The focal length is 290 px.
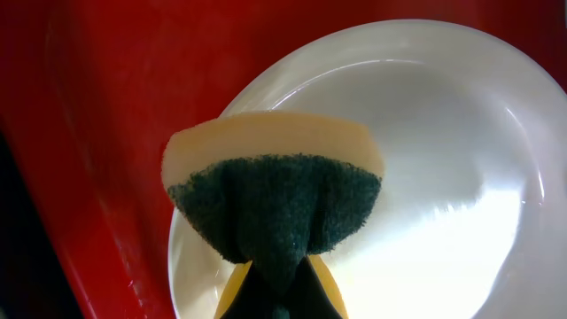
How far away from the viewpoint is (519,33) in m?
0.131

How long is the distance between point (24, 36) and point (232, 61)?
76 millimetres

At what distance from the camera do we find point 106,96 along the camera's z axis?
0.379 feet

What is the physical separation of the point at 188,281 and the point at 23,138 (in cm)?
8.1

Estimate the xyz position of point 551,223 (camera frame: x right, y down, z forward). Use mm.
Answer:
(130, 31, 138)

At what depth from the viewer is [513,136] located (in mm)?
131

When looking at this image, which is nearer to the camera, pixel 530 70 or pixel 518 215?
pixel 530 70

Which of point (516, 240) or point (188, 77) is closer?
point (188, 77)

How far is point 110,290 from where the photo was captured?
0.121 m

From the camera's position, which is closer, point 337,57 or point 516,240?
point 337,57

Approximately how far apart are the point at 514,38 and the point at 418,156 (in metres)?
0.072

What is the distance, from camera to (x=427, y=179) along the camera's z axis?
13.0 centimetres

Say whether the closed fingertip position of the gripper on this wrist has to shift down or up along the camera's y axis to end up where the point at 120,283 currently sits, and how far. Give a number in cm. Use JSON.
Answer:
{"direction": "down", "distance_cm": 2.0}

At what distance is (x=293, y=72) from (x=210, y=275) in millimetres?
90

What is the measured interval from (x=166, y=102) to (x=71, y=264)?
0.073m

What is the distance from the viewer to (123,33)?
0.370 ft

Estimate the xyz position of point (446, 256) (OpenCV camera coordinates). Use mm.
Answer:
(78, 47, 138)

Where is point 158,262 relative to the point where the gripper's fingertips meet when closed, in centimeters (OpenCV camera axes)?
(-5.6, 1.2, 3.3)

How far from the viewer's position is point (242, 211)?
2.74 inches

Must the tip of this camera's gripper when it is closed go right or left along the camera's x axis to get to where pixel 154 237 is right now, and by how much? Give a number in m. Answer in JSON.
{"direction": "left", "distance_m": 0.057}

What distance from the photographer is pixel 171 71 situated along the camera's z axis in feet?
0.384

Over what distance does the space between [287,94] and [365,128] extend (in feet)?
0.118

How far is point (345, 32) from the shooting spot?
0.113 meters

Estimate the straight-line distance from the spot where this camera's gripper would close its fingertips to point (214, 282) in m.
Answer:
0.042

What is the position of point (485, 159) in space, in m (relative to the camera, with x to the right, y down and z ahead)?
(0.093, -0.001, 0.132)
